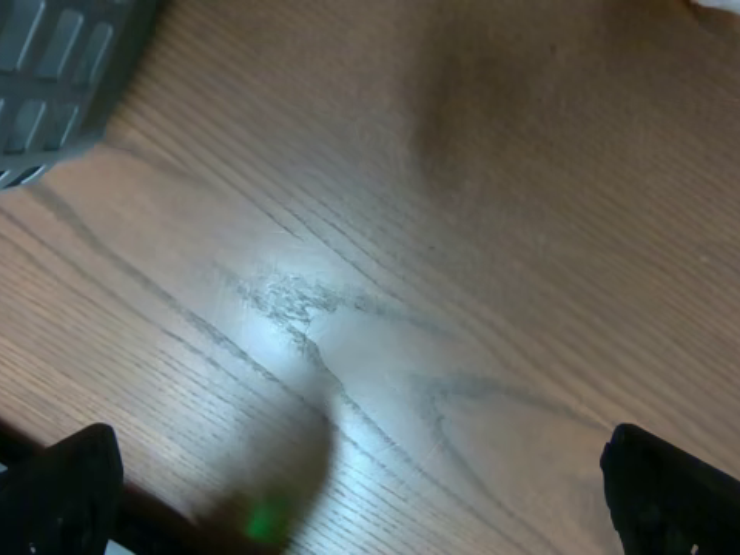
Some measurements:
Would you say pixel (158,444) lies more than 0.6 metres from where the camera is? No.
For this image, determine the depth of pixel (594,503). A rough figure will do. 0.28 metres.
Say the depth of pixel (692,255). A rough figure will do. 0.24 metres.
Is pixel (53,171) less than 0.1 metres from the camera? No.
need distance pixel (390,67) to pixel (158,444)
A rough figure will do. 0.25 metres.
